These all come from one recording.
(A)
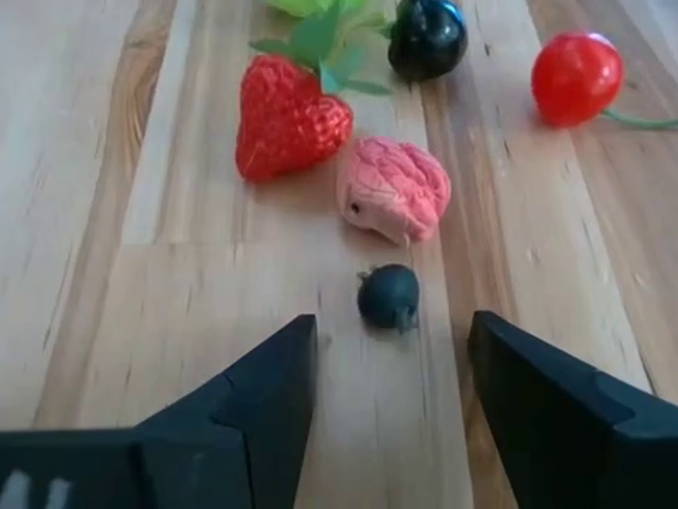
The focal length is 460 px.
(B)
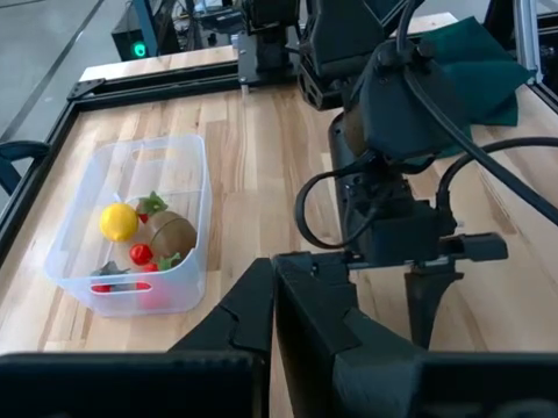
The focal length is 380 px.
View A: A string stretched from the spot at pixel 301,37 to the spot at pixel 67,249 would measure 0.084 meters.
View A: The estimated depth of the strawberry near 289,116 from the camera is 0.114 meters.
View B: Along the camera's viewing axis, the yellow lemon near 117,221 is 0.405 meters out.
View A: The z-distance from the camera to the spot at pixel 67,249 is 0.126 meters.
